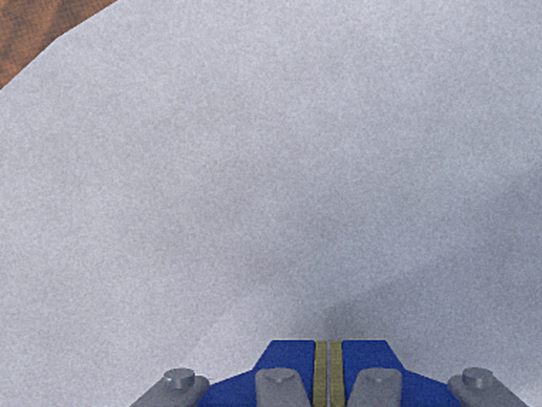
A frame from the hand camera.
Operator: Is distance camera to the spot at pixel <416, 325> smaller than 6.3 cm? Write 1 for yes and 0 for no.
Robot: 0
